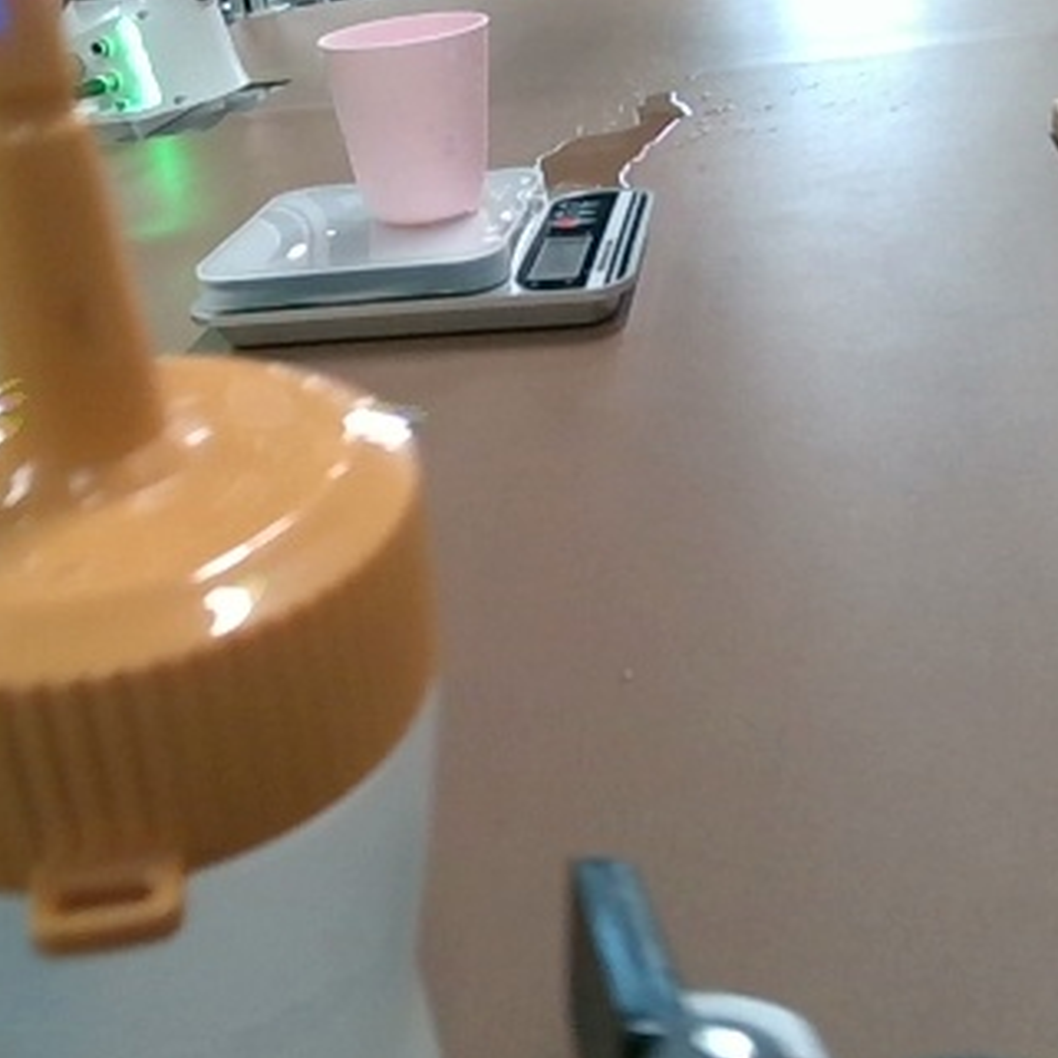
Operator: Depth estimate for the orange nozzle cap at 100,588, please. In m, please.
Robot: 0.093 metres
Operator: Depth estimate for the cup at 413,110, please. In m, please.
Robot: 0.554 metres
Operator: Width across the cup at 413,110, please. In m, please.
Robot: 0.065 metres
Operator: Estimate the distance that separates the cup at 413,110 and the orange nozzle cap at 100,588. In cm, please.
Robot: 48.8 centimetres
